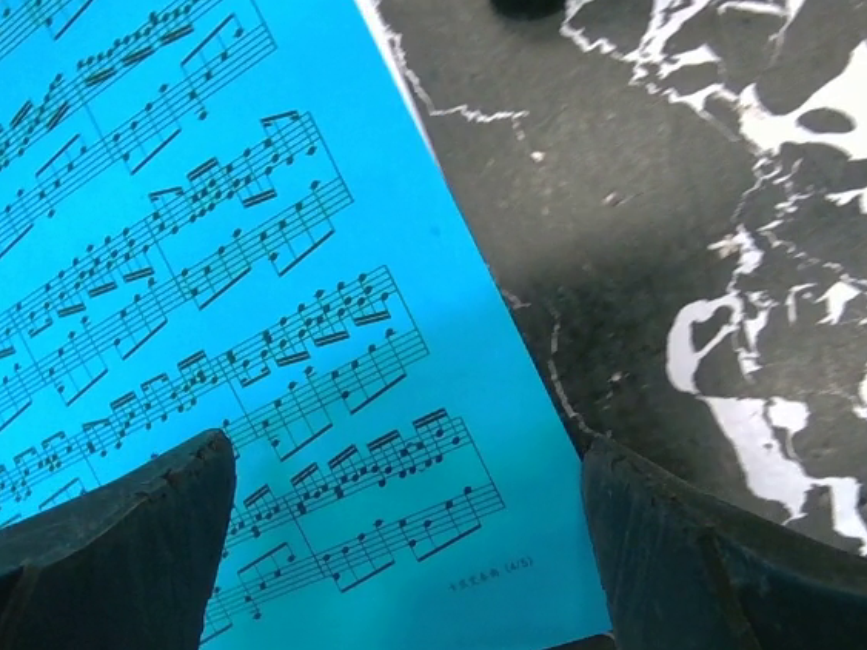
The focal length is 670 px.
Q: Moving forward 80 millimeters along where it's aimed, does the hand stay short of the blue page?
A: No.
Q: Could you tell me how far to the left or right the blue page is from the fingers?
A: 73 millimeters to the left.
